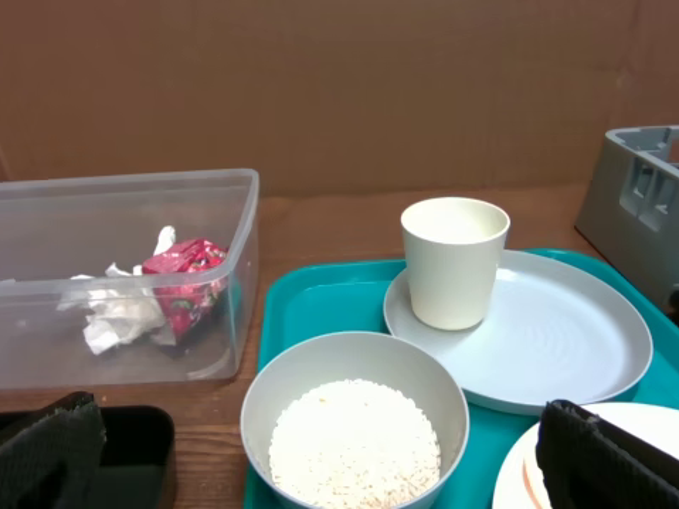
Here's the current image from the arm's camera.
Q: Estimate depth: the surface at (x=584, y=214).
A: approx. 49.5 cm
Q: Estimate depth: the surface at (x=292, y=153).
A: approx. 60.4 cm
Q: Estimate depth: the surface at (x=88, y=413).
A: approx. 8.9 cm
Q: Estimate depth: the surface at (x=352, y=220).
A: approx. 55.1 cm
